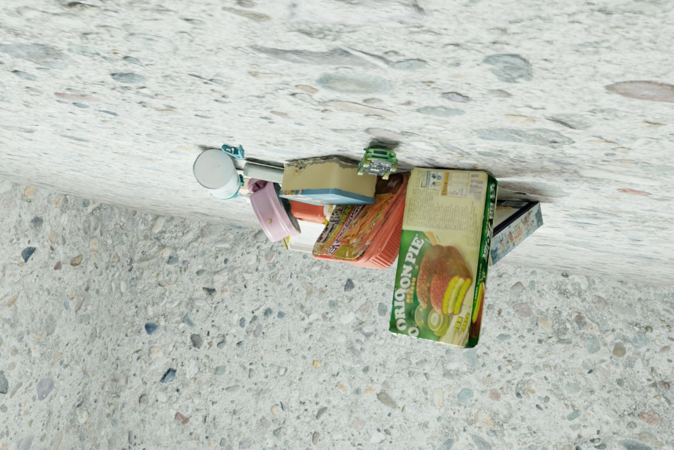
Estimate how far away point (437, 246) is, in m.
0.837
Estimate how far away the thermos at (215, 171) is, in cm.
112.1
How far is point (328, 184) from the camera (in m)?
0.939
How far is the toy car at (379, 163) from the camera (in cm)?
79.4
